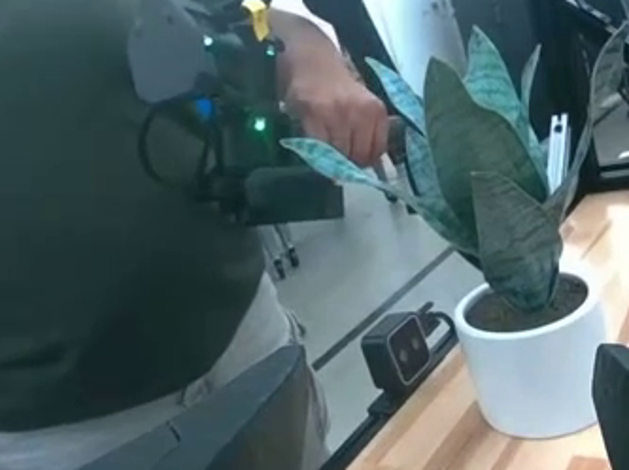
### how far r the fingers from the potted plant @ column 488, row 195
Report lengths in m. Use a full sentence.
The potted plant @ column 488, row 195 sits 0.218m from the gripper's fingertips.

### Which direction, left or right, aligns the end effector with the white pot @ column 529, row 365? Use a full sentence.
Horizontally, the white pot @ column 529, row 365 is offset from the gripper to the right.

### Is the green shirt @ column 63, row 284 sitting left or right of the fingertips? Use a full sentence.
In the photo, the green shirt @ column 63, row 284 is found to the left of the gripper.

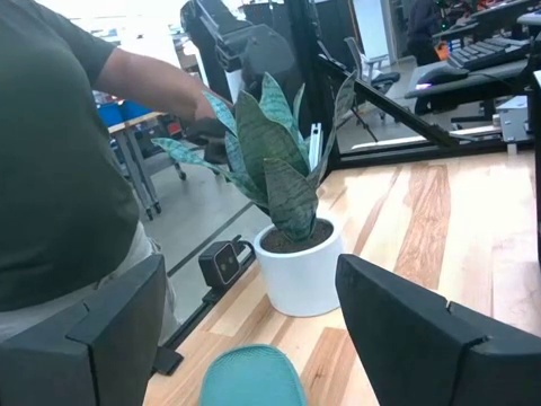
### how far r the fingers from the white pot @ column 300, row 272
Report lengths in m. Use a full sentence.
The white pot @ column 300, row 272 sits 0.265m from the gripper's fingertips.

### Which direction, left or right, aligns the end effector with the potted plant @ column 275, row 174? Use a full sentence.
Horizontally, the potted plant @ column 275, row 174 is offset from the gripper to the right.

